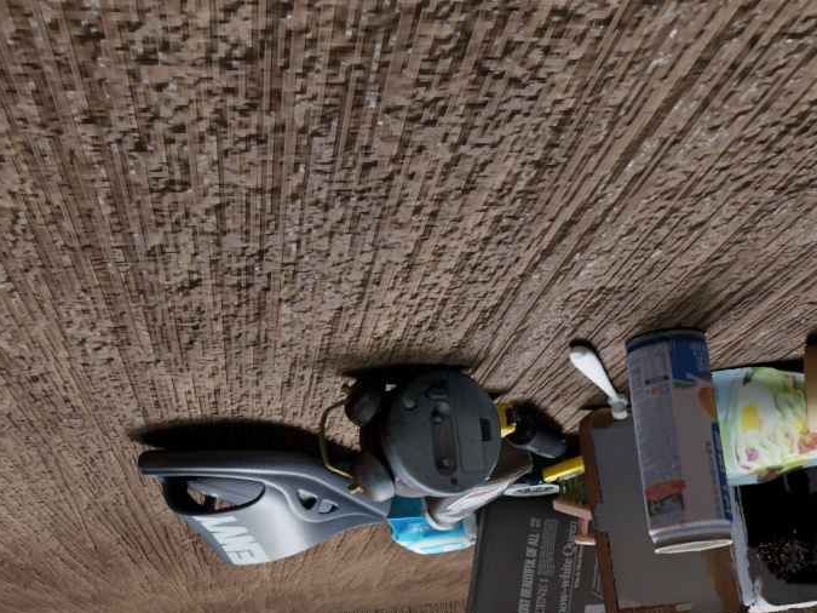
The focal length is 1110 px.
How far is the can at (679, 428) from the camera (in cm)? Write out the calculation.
Edges: (664, 330), (694, 550)
Real size ≈ 14.0 cm
Apparent size = √((694 − 664)² + (550 − 330)²) = 222 px
Distance from the camera = focal length × real size ÷ apparent size = 1110 × 14.0 ÷ 222 = 70.0 cm
